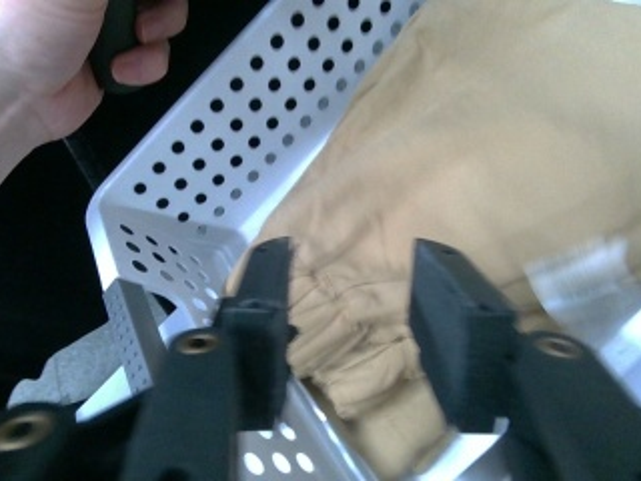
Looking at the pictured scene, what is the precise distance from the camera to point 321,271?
7.92 inches

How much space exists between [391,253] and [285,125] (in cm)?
10.5

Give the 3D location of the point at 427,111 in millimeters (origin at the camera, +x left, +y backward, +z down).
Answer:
(-51, -210, -62)

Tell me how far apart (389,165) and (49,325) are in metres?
1.130

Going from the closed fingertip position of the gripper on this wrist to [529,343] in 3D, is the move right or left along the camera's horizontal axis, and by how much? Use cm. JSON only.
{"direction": "right", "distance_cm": 2.7}

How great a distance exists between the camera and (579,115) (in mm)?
179

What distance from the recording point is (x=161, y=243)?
0.232 metres

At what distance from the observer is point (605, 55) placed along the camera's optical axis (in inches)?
7.20

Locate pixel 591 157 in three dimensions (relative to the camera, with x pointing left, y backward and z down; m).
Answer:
(-0.105, -0.171, -0.032)

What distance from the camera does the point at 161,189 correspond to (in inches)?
9.15

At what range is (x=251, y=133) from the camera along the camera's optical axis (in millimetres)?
241

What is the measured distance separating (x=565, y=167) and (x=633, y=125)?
2.8 cm

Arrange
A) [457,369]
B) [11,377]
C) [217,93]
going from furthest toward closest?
[11,377], [217,93], [457,369]

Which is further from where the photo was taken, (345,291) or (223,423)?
(345,291)

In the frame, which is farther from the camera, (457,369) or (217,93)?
(217,93)

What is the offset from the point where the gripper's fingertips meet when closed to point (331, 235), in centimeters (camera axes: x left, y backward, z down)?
(0.1, -9.0, -0.9)

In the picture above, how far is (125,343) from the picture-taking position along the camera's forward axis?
0.536 ft

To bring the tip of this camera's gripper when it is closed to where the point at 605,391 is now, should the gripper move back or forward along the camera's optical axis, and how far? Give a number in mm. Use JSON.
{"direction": "back", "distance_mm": 55}

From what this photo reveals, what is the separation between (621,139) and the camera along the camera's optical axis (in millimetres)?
169

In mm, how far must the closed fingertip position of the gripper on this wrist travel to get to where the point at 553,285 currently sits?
104

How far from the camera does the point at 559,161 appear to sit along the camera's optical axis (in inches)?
6.90

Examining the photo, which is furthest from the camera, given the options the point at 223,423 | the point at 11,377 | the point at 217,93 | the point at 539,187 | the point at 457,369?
the point at 11,377

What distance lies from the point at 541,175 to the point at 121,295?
0.581 ft

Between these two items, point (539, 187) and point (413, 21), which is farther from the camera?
point (413, 21)

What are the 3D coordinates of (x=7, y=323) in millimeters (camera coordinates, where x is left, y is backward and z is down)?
(733, -989, 194)

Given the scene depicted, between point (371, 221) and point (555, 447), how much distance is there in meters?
0.156

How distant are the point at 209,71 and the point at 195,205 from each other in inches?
2.94
